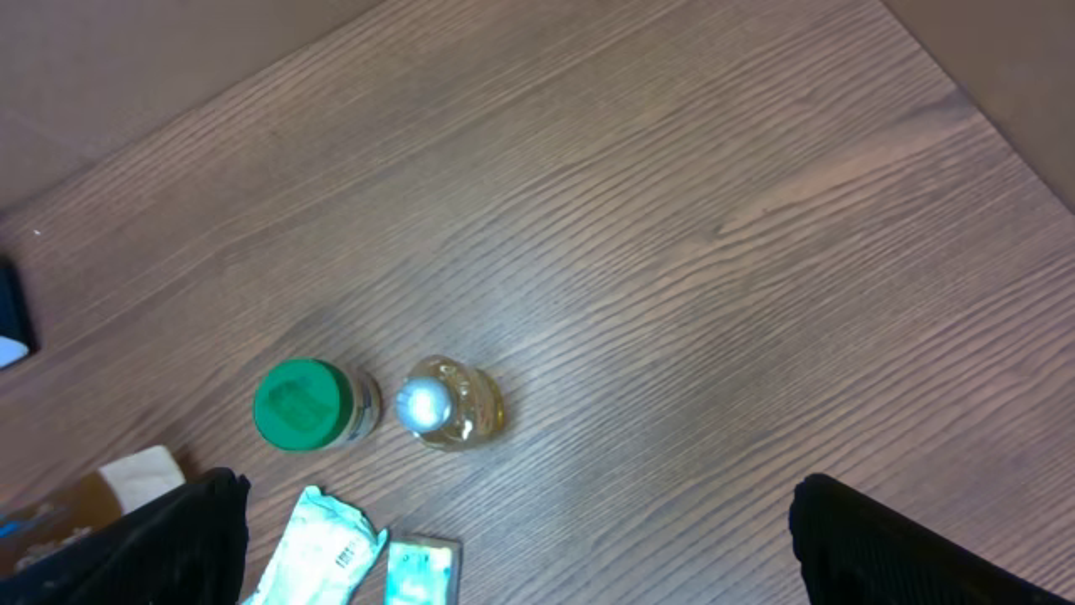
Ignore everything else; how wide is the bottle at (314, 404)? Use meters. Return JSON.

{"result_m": 0.062}

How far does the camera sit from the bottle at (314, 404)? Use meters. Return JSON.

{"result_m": 0.386}

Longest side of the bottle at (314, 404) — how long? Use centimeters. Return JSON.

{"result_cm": 9.7}

